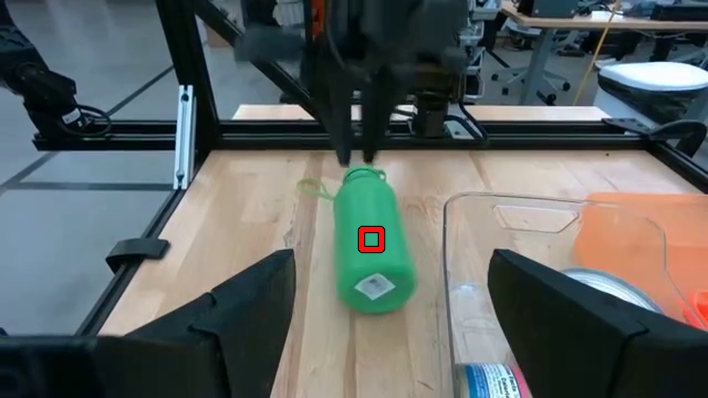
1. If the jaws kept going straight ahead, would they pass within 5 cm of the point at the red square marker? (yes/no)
No
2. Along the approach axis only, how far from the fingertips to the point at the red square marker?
Approx. 18.9 cm.
